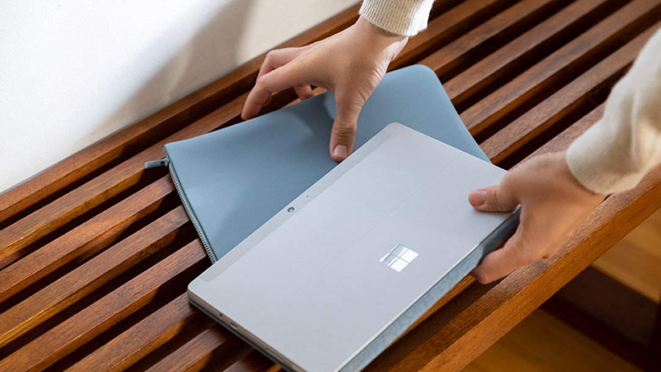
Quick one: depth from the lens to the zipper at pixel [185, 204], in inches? 37.1 inches.
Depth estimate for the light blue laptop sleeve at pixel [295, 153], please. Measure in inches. 38.0 inches.
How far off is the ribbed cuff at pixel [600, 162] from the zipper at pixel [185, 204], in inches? 15.1 inches.
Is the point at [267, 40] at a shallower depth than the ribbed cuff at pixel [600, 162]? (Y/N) N.
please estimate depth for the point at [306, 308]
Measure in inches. 32.4 inches.
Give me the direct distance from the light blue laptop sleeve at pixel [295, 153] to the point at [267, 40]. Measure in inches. 7.7 inches.
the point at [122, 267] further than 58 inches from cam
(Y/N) N.
